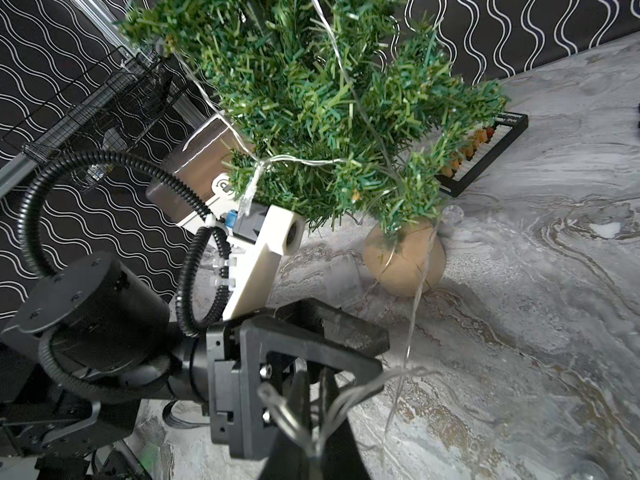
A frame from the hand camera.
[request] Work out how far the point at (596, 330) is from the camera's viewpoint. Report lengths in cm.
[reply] 23.2 cm
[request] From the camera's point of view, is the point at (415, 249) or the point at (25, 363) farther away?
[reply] the point at (415, 249)
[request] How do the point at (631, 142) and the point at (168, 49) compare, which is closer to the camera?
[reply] the point at (168, 49)
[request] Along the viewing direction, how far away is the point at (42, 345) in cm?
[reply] 13.9 cm
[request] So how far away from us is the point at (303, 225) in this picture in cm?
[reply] 20.5 cm
